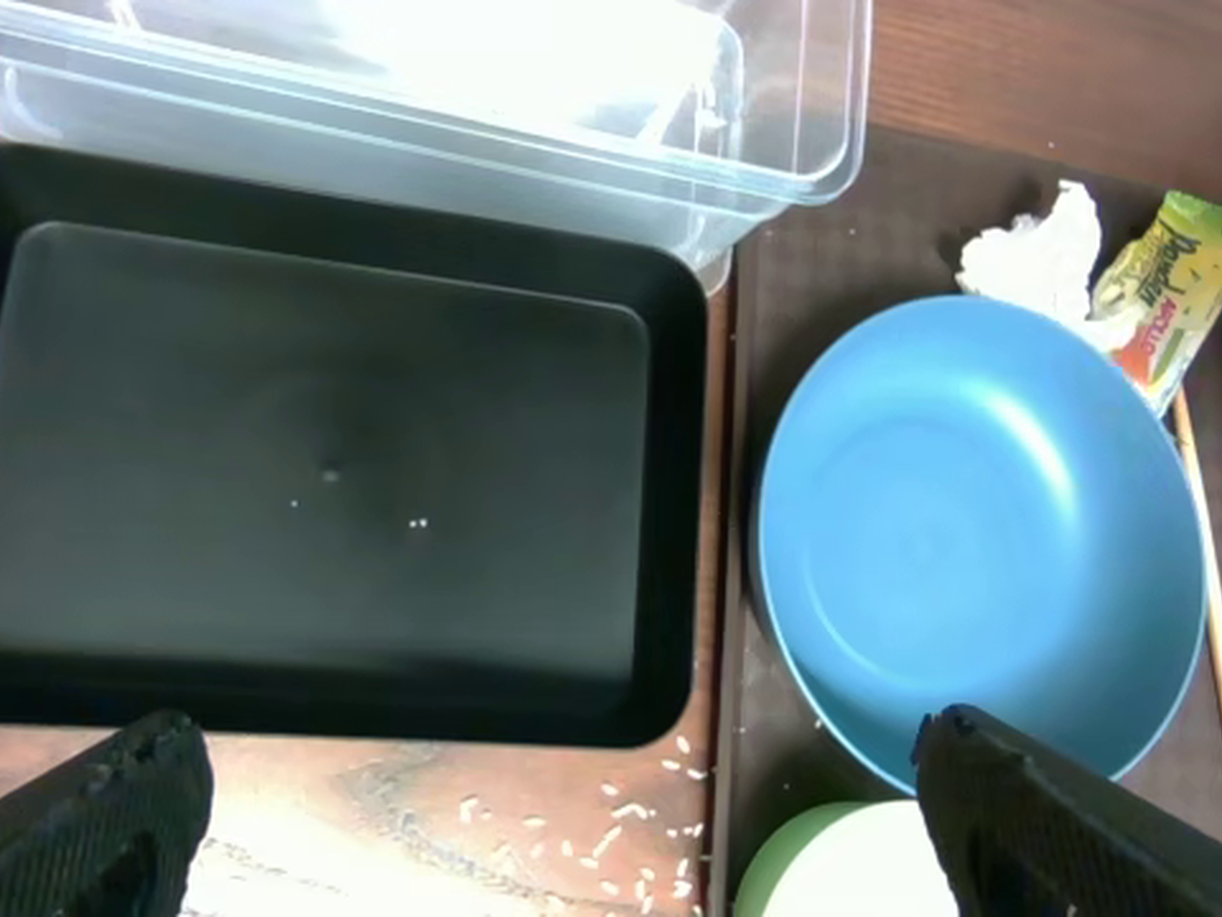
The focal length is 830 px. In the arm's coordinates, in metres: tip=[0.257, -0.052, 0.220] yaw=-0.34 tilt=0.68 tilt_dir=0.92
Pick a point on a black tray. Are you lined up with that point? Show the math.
Black tray: pixel (283, 485)
Spot straight below the gripper: (411, 654)
Offset right in the image ~ -0.050 m
Offset up in the image ~ 0.062 m
Image right, in the arm's axes = (cos(yaw), sin(yaw)) = (cos(-0.34), sin(-0.34)) = (0.943, -0.333)
Image up, in the arm's axes = (-sin(yaw), cos(yaw)) = (0.333, 0.943)
Move = offset right * image right + offset up * image up = -0.050 * (0.943, -0.333) + 0.062 * (0.333, 0.943) = (-0.027, 0.075) m
Goal = tip + move = (0.257, -0.052) + (-0.027, 0.075) = (0.230, 0.023) m
Length of the move = sqrt((-0.027)**2 + 0.075**2) = 0.080 m
Lined up (within 0.02 m)? 0.080 >= 0.02, so no
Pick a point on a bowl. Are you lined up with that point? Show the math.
Bowl: pixel (978, 546)
Spot straight below the gripper: (411, 654)
Offset right in the image ~ 0.248 m
Offset up in the image ~ 0.046 m
Image right, in the arm's axes = (cos(yaw), sin(yaw)) = (cos(-0.34), sin(-0.34)) = (0.943, -0.333)
Image up, in the arm's axes = (-sin(yaw), cos(yaw)) = (0.333, 0.943)
Move = offset right * image right + offset up * image up = 0.248 * (0.943, -0.333) + 0.046 * (0.333, 0.943) = (0.249, -0.039) m
Goal = tip + move = (0.257, -0.052) + (0.249, -0.039) = (0.506, -0.091) m
Length of the move = sqrt(0.249**2 + (-0.039)**2) = 0.252 m
Lined up (within 0.02 m)? 0.252 >= 0.02, so no
